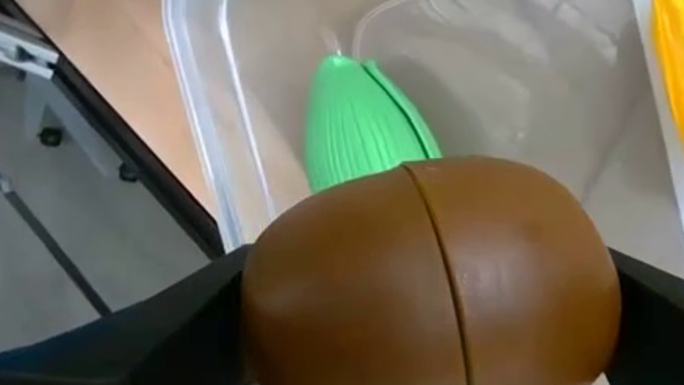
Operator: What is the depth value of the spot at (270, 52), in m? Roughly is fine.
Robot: Somewhere near 0.18 m.
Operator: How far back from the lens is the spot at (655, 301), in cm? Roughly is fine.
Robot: Depth: 8 cm.
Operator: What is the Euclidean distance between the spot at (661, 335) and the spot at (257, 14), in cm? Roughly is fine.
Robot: approx 15 cm
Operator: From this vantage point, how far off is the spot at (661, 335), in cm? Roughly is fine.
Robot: Depth: 7 cm.
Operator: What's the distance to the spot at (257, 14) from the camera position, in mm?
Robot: It's about 172 mm away.
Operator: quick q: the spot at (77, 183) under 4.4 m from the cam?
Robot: Yes.
